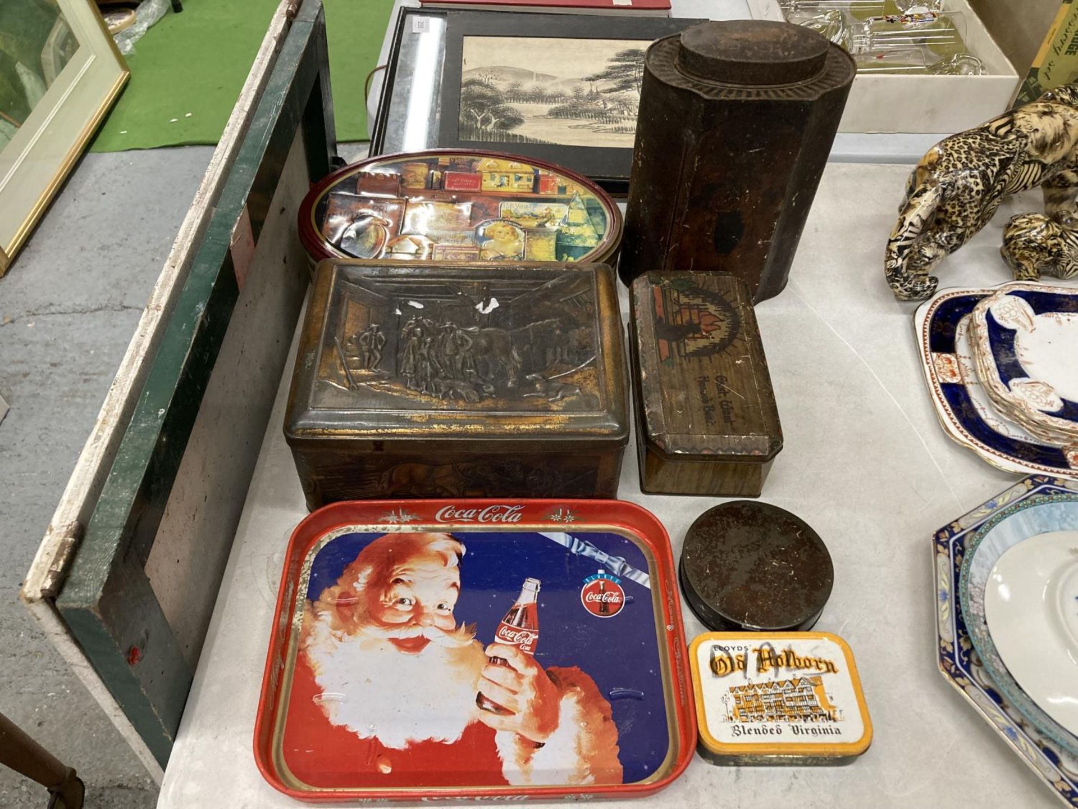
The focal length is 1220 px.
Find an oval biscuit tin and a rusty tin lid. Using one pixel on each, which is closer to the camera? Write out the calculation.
Oval biscuit tin: at (460, 210), depth ≈ 98.7 cm
Rusty tin lid: at (459, 357), depth ≈ 83.4 cm
Compare the depths: 83.4 < 98.7
Closer to the camera: rusty tin lid
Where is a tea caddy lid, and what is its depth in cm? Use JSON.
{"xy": [752, 52], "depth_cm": 85.2}
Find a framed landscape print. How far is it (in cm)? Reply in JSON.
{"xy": [521, 86], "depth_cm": 120.2}
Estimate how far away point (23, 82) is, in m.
1.623
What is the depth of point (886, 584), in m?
0.834
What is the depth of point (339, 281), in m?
0.871
